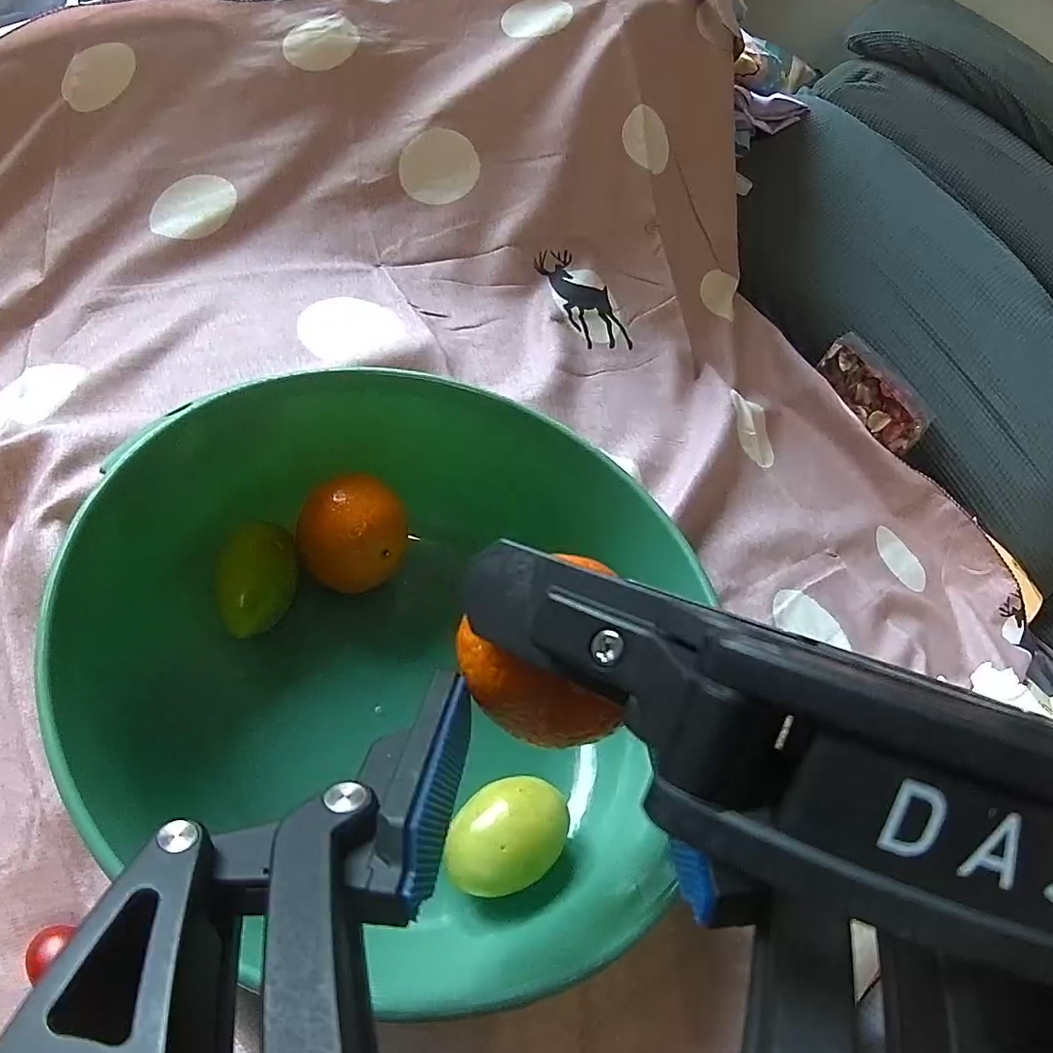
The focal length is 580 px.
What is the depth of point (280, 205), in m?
0.34
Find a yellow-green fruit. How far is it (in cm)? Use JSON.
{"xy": [507, 835], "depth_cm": 16.0}
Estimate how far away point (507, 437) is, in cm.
22.0
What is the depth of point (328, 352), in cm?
30.1
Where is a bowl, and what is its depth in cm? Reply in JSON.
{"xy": [167, 716], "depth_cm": 15.2}
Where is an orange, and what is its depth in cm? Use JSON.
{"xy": [534, 703], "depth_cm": 10.7}
